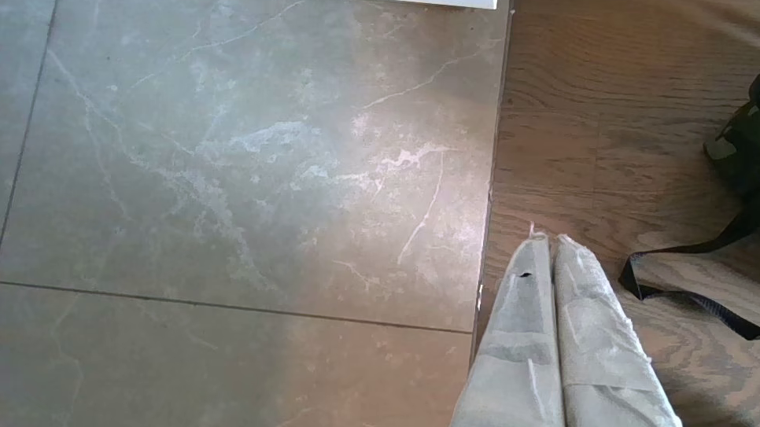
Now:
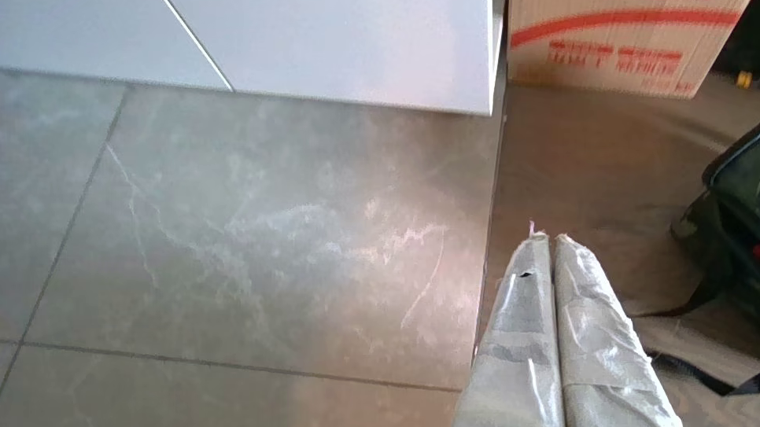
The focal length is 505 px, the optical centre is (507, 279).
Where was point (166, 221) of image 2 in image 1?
[129, 143]
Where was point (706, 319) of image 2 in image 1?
[738, 254]
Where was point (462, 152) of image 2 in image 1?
[462, 54]
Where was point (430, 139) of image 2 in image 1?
[425, 39]
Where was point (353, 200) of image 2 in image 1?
[338, 115]
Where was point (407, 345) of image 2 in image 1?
[406, 282]
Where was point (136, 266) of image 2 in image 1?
[103, 196]
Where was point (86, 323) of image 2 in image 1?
[58, 260]
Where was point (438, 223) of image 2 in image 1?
[436, 143]
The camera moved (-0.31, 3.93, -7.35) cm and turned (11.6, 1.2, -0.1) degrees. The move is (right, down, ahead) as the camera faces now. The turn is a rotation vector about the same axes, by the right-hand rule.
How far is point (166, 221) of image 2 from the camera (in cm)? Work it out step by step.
In image 1: (129, 143)
Lens distortion: too large to triangulate
Estimated depth ~ 72.5 cm
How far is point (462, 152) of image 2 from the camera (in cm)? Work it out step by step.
In image 1: (462, 54)
Lens distortion: small
Without the rotation = (462, 54) rotated by (-11.6, -1.2, 0.1) degrees = (455, 167)
Parallax in y = 167 - 152 = 15 px
Pixels from centre = 167 - 279 = -112 px
Depth = (focal length * move down - pixels from centre * move ahead) / parallax = (505 * 3.93 - (-112) * (-7.35)) / 15 = (1984.65 - 823.2) / 15 = 1161.45 / 15 = 77.4 cm
